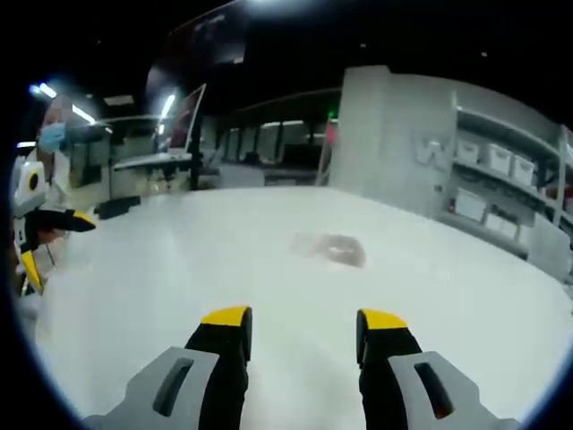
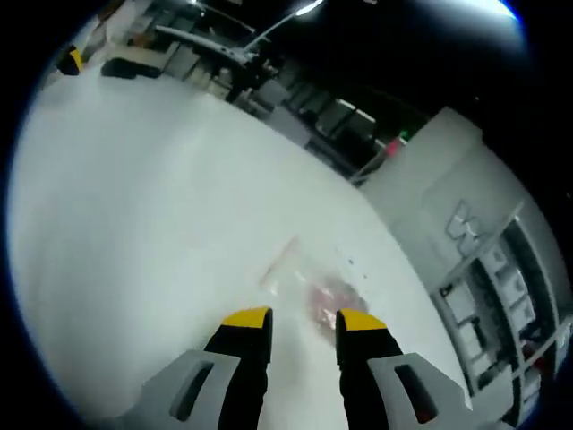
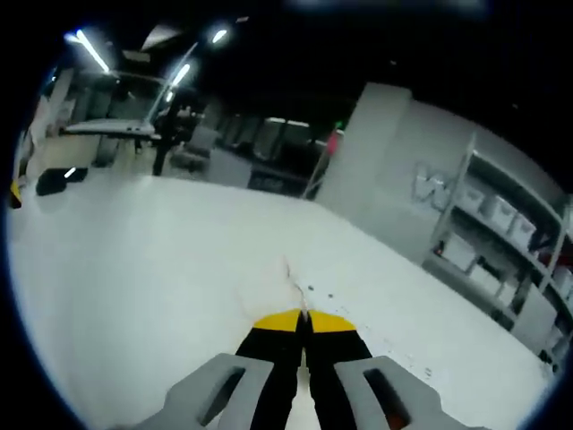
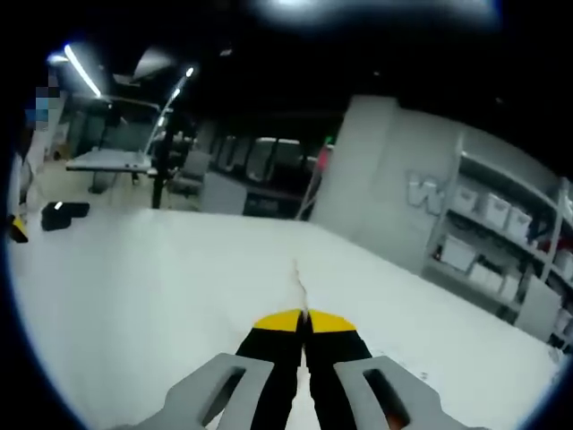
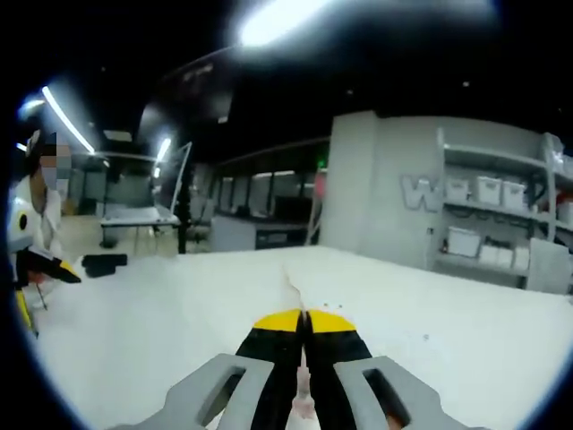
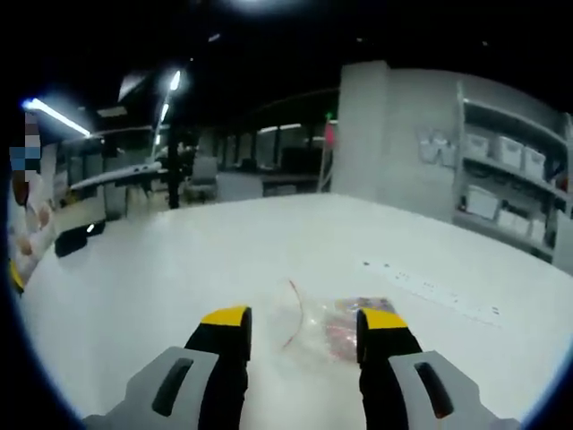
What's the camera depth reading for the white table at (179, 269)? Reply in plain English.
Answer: The depth is 216 mm.
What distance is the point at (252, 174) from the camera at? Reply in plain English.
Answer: Roughly 2280 mm from the viewpoint.
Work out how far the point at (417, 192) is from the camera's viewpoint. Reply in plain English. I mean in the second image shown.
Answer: Somewhere near 2073 mm.
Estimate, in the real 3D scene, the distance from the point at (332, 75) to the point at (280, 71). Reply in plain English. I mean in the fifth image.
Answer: Around 741 mm.
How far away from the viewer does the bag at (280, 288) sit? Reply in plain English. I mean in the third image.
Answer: Estimated at 261 mm.
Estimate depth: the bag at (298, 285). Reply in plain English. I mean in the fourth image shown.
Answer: That's 377 mm.
